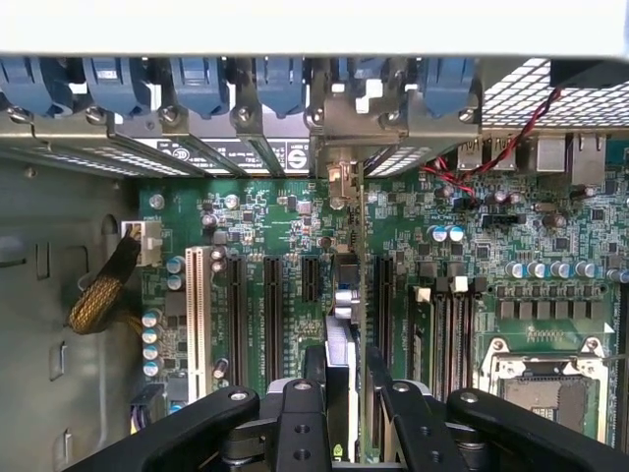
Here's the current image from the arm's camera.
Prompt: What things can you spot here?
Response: Circuit board, upright card, slots, blue clips, cables, black gripper

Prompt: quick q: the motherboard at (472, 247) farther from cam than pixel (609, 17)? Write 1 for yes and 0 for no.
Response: 1

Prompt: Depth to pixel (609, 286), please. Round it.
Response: I'd estimate 22cm.

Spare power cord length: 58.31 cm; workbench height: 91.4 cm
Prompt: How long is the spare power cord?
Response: The spare power cord is 58.31 cm long.

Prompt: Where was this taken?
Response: Inside an open computer case

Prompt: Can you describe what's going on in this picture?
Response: The camera looks down into an open metal computer case with a green circuit board full of slots, connectors and small components. A black gripper reaches in from the bottom edge, with its jaws around an upright card. Blue clips line the back of the case, and some cables are visible on the left and at the upper right.

